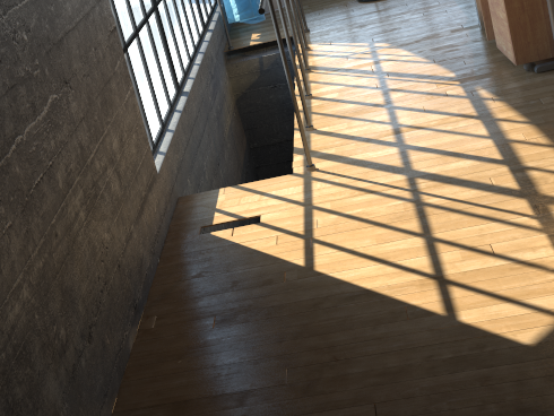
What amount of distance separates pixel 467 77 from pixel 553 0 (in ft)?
1.87

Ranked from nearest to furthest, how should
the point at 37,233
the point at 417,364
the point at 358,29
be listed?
the point at 37,233 → the point at 417,364 → the point at 358,29

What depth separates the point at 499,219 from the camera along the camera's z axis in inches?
139

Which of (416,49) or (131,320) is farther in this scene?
(416,49)

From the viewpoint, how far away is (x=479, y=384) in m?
2.68

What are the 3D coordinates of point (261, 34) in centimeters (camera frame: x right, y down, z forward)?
(-11, -125, 718)

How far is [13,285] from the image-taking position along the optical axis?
2353 millimetres

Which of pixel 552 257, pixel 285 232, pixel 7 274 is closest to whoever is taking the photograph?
pixel 7 274

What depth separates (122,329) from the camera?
3.20m

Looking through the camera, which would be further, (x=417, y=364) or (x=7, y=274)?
(x=417, y=364)

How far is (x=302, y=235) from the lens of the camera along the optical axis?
3764mm

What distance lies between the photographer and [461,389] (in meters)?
2.68

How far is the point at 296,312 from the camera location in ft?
10.6

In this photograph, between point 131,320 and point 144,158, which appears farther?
point 144,158

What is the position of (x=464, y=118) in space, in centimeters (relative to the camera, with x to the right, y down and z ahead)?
(83, -41, 454)

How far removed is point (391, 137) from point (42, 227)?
2243 millimetres

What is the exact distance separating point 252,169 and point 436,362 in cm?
450

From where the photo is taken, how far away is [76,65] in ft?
10.6

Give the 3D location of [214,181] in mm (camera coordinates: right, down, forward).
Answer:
(-343, -145, 5475)

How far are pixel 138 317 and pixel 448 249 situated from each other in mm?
1053

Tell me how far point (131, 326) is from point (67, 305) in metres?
0.61

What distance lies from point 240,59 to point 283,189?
290 cm

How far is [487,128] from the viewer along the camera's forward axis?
4358 mm
